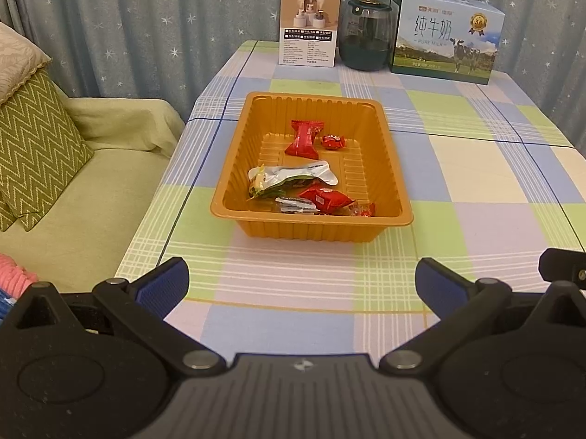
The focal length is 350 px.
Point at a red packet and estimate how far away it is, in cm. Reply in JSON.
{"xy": [305, 137], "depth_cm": 52.2}
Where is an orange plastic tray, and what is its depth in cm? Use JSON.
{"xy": [238, 171], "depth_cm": 42.2}
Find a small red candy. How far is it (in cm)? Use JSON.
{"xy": [334, 141], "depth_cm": 54.0}
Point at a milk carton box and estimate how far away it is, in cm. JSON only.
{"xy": [446, 36], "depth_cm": 73.7}
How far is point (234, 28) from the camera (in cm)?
97.6
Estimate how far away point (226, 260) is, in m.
0.38
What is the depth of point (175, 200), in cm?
44.7
